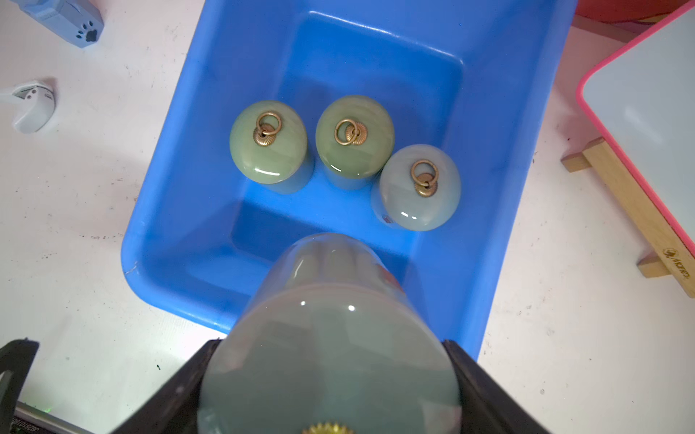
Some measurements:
In the real scene, point (x=114, y=341) and point (x=563, y=347) are separated by 59.2 cm, point to point.
Measured from the camera, point (x=114, y=341) is 32.3 cm away.
Point (x=563, y=347) has a depth from the camera of 31.7 cm.
The depth of point (x=540, y=332) is 31.8 cm.
The distance between the camera and point (x=586, y=287) comes out to 31.9 cm.
Going straight from point (x=586, y=287) to point (x=547, y=28) covers 30.1 cm.
Of point (x=621, y=313) and point (x=547, y=28), the lower depth value goes to point (x=547, y=28).
